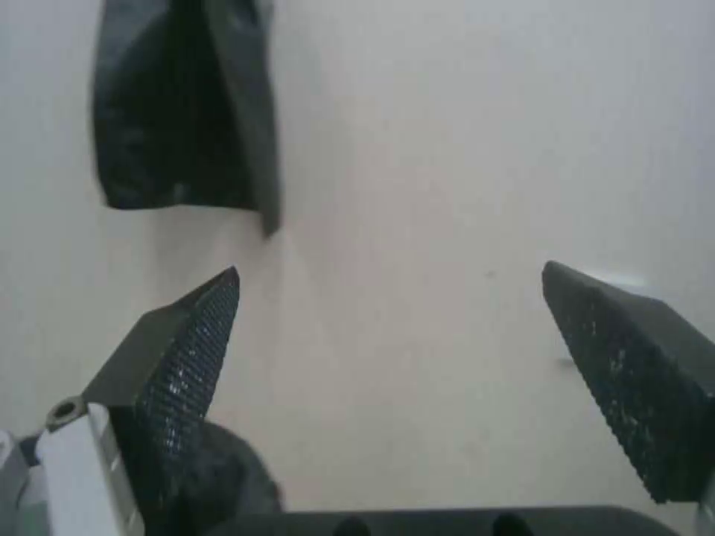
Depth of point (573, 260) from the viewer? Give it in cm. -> 41.5 cm.
